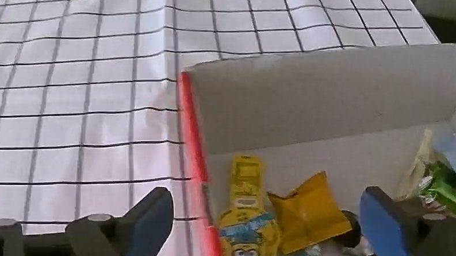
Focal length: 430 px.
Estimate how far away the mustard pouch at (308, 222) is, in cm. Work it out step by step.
Actual size ≈ 4.7 cm
Edges: (294, 189), (317, 243)
Size in pixels = √((317 − 294)² + (243 − 189)²) = 59 px
Depth = focal length × actual size ÷ size in pixels = 430 × 4.7 ÷ 59 = 34.3 cm
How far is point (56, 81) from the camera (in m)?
0.41
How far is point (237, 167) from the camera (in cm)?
35.9
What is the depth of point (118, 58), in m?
0.44
